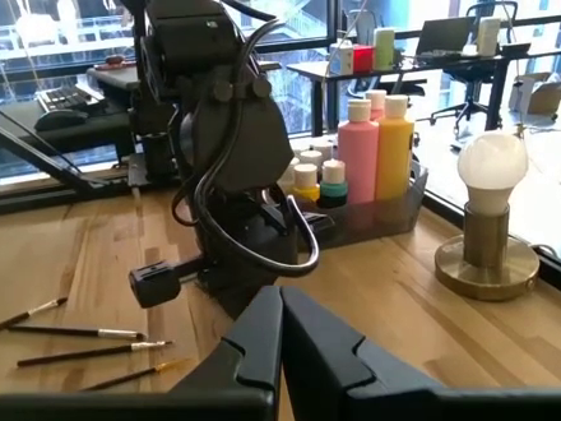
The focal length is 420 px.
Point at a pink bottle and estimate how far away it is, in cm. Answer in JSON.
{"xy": [358, 132], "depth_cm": 49.3}
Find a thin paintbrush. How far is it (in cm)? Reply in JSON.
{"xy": [58, 301], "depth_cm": 46.0}
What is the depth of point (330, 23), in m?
3.484
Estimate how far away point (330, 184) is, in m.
0.495
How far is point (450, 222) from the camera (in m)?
0.557
